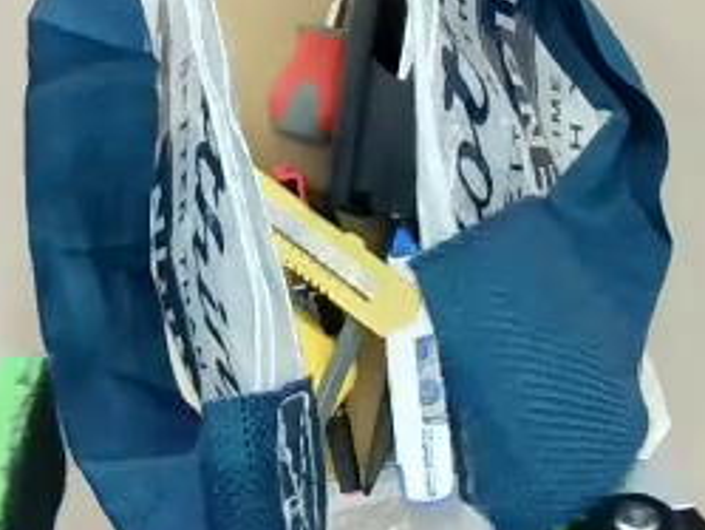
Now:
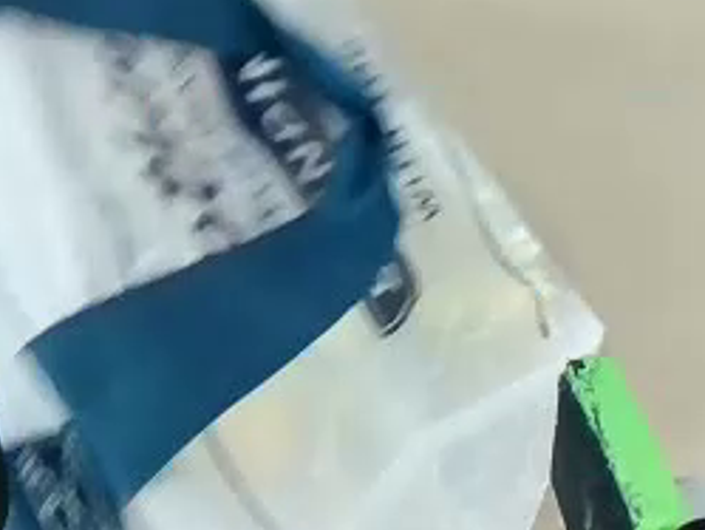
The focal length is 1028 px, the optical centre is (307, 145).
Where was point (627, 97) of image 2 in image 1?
out of view
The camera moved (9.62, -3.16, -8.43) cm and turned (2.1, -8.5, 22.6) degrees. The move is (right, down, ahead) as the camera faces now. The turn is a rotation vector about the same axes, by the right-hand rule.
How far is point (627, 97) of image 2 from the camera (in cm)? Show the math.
Match in image 1: out of view, so can't triangulate
Depth by eye: about 44.7 cm
